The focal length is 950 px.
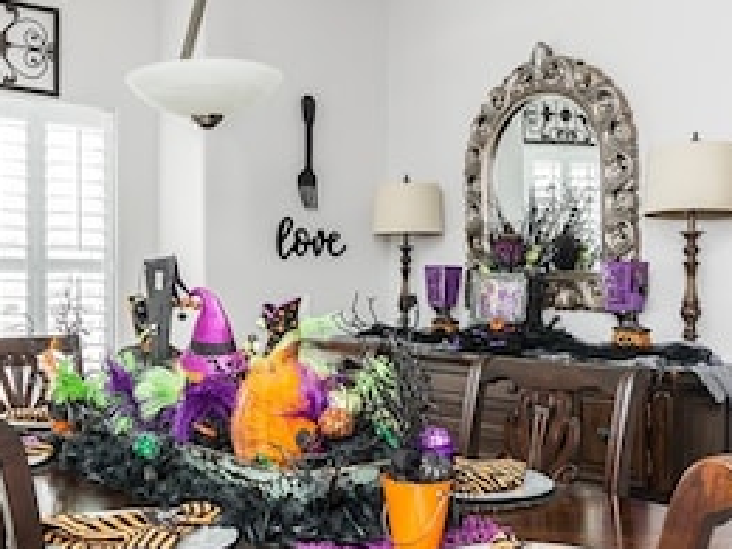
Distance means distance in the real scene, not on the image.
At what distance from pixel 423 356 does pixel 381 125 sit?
1.66m

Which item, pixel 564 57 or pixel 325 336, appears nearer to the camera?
pixel 325 336

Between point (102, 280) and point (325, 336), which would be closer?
point (325, 336)

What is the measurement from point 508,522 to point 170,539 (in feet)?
2.15

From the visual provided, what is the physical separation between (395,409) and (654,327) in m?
2.44

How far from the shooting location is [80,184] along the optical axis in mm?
4508

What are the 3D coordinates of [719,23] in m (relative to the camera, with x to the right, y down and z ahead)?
(1.30, -0.93, 3.67)

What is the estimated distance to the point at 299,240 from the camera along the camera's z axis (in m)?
4.76

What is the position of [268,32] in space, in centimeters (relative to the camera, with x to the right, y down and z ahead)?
(-48, -117, 464)

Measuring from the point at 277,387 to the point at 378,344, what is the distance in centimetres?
33

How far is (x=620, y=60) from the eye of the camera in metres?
4.01

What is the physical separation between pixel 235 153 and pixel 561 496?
2.91m

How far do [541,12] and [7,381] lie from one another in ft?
9.15

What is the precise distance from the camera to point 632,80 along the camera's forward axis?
3.97 metres

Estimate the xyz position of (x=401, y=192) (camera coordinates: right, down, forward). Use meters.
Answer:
(0.16, -0.39, 4.68)

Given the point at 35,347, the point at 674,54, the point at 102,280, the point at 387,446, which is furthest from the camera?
the point at 102,280

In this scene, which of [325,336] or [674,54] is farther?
[674,54]

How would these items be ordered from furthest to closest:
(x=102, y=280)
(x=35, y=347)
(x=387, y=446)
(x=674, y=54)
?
(x=102, y=280) → (x=674, y=54) → (x=35, y=347) → (x=387, y=446)

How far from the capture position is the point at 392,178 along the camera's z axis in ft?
16.7

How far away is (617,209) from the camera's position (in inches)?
157

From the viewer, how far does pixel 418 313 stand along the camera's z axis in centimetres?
487

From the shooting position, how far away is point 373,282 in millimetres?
5042

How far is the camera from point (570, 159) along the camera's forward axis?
418cm
